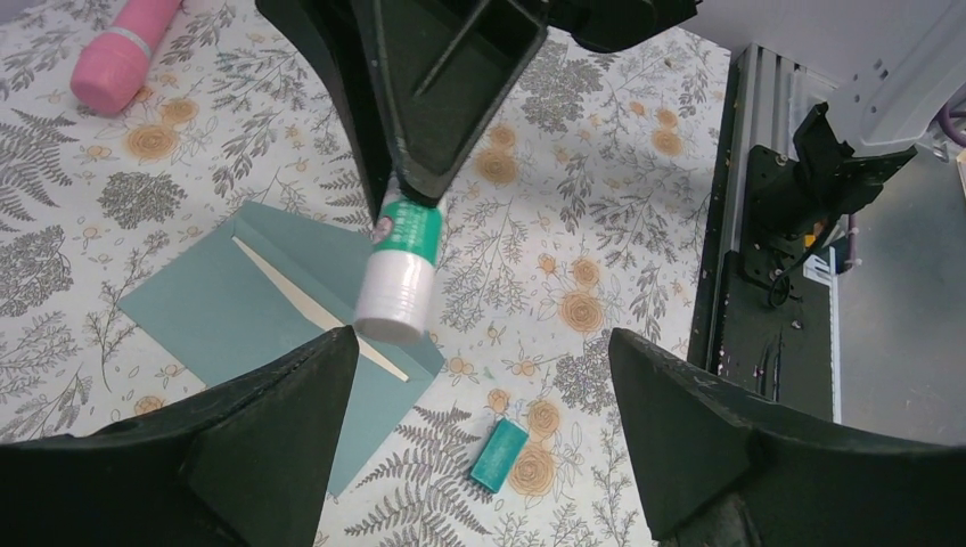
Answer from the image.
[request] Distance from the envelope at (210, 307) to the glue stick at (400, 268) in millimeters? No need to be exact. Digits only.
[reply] 311
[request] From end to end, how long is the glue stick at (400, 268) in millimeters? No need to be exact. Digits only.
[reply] 41
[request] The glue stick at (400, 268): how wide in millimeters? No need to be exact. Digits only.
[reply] 18
